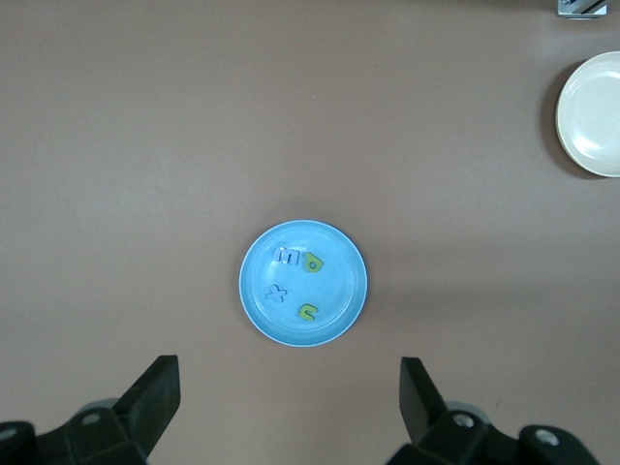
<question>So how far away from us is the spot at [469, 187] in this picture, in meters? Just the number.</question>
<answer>0.621</answer>
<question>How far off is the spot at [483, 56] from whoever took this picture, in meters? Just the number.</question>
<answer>0.613</answer>
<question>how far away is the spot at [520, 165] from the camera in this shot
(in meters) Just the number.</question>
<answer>0.624</answer>
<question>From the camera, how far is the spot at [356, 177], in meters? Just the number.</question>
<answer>0.609</answer>
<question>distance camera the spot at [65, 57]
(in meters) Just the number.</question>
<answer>0.577</answer>
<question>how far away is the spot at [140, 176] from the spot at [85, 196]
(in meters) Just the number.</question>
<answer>0.092</answer>
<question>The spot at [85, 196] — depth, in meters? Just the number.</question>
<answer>0.587</answer>
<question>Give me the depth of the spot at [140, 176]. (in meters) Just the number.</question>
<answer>0.590</answer>
